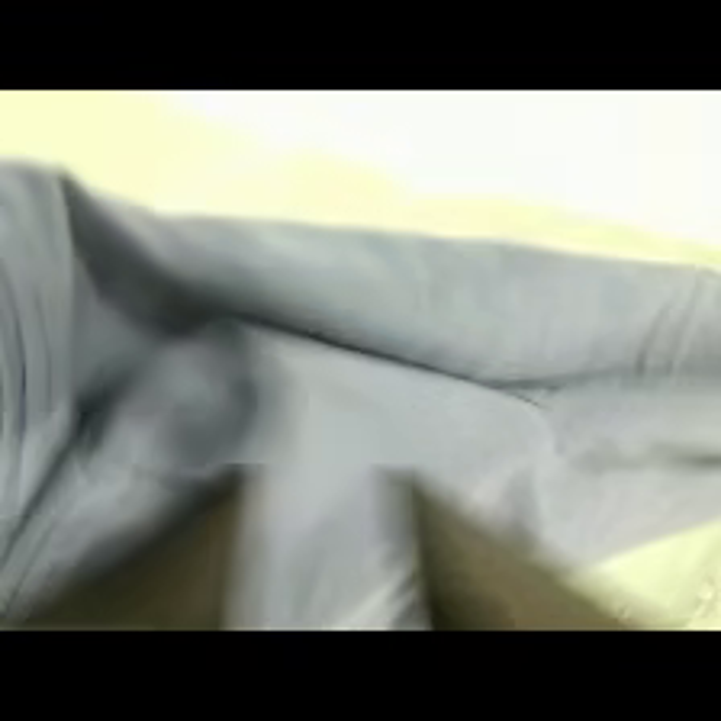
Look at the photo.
Checking the point at 487,175 against the point at 220,114, the farther from the camera turns out to be the point at 487,175.
The estimated distance from the point at 326,111 to the point at 236,210 is 0.04 meters.
The point at 516,168 lies at roughly 0.27 meters from the camera.
